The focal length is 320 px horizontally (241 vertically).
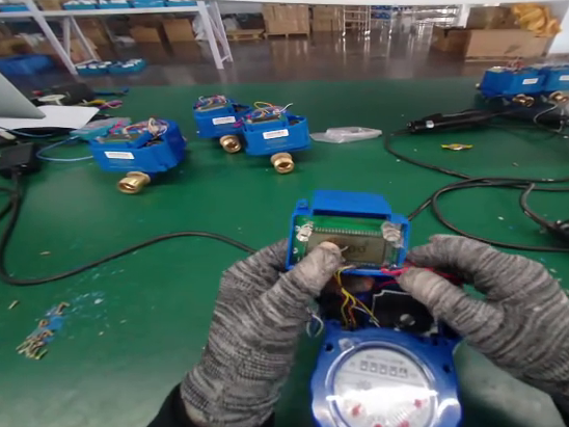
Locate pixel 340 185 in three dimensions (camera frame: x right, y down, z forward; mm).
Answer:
(98, -64, 548)

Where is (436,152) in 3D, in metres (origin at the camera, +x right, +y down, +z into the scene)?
(0.303, -0.157, 0.588)

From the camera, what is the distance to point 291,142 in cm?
54.5

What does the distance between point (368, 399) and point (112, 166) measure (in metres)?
0.544

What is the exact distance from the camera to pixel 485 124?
673 millimetres

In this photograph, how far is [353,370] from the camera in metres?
0.227

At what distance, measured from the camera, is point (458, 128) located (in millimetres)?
670

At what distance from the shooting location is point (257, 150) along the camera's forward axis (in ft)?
1.813

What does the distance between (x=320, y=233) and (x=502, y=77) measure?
2.892ft

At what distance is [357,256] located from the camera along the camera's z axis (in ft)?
0.679

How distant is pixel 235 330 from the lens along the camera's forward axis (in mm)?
189

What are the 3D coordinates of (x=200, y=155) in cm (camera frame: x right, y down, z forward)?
(-17.5, -16.5, 70.0)

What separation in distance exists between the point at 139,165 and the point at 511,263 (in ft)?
1.771

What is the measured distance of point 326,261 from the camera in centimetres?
19.1

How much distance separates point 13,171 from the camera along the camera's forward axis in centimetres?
68.6
